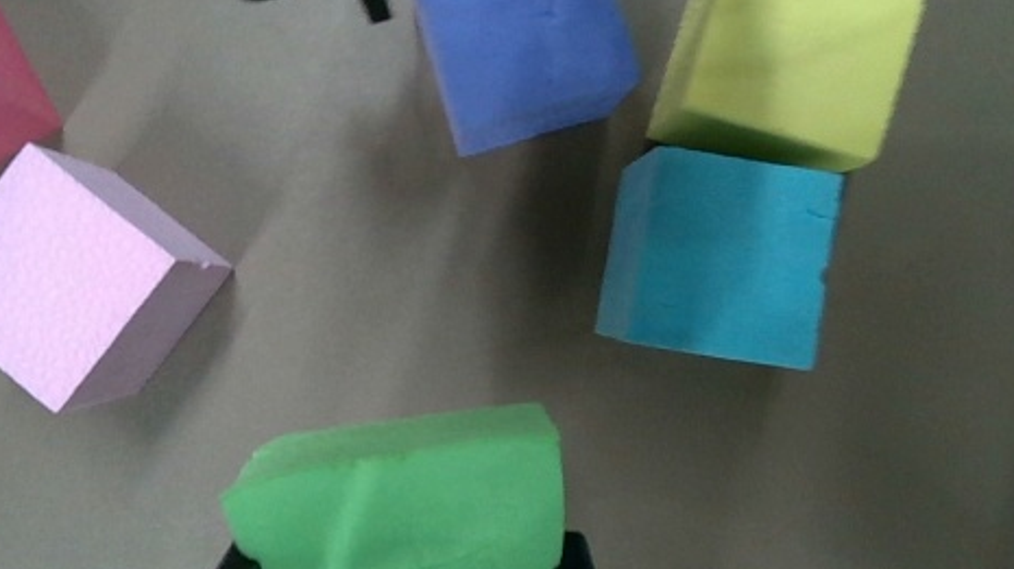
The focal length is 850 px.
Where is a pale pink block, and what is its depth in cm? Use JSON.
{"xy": [73, 282], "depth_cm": 25.7}
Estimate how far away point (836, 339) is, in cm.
31.6
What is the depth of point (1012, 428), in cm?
31.4
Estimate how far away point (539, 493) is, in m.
0.139
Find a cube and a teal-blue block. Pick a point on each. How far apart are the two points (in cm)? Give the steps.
Cube: at (790, 57), depth ≈ 25.9 cm
Teal-blue block: at (722, 238), depth ≈ 25.9 cm
Offset across the image ≈ 6.0 cm
Depth offset = 25.9 − 25.9 = 0.0 cm
Distance = √(offset across the image² + depth offset²) = √(6.0² + 0.0²) = 6.0 cm
